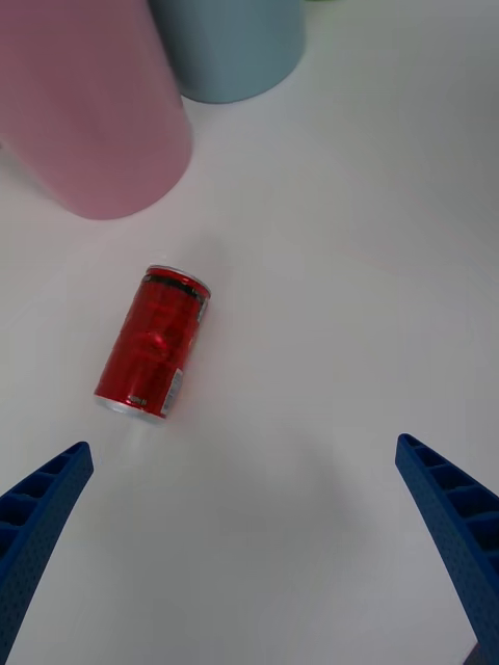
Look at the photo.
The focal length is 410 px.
Input: Measure the can located at (153, 343) for me, longest side.
Output: 10.2 cm
Input: camera to the can located at (153, 343) distance pls
Output: 27.9 cm
Input: Could a parallel gripper set to 9 cm close around the can located at (153, 343)?
Output: yes
